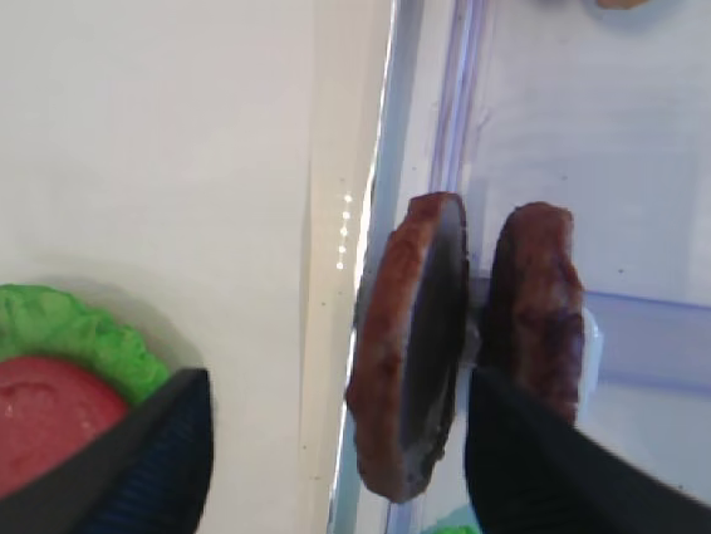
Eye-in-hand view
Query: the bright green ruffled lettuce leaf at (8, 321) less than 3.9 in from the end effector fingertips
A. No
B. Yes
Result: A. No
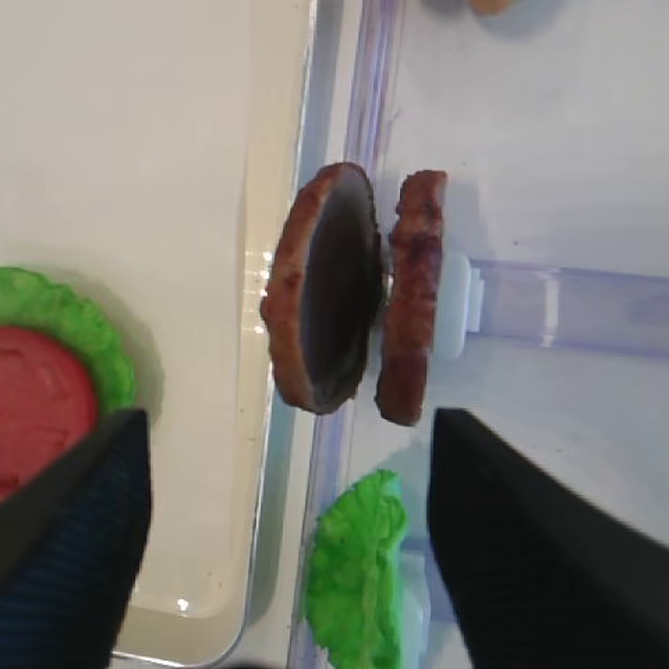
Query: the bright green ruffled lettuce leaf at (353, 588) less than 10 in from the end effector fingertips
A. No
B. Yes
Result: B. Yes
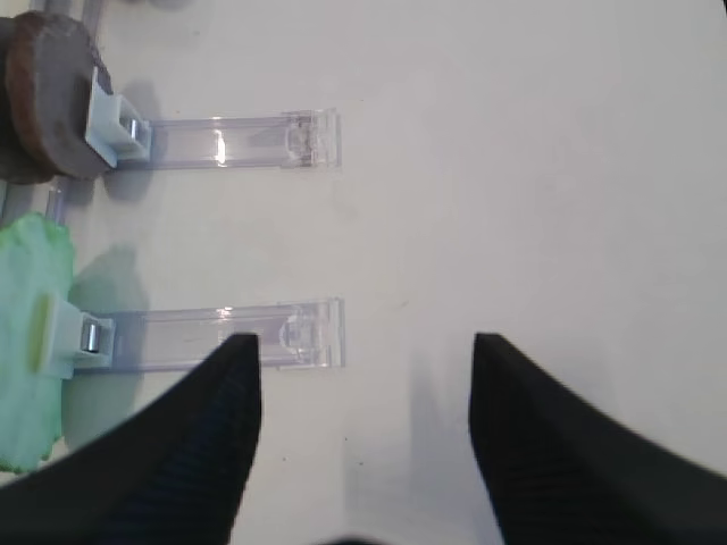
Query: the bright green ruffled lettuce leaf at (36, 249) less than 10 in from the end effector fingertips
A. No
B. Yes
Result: B. Yes
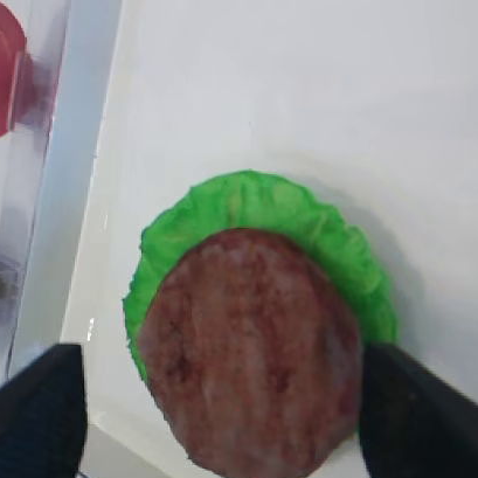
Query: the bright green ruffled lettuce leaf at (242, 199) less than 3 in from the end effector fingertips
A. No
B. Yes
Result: A. No
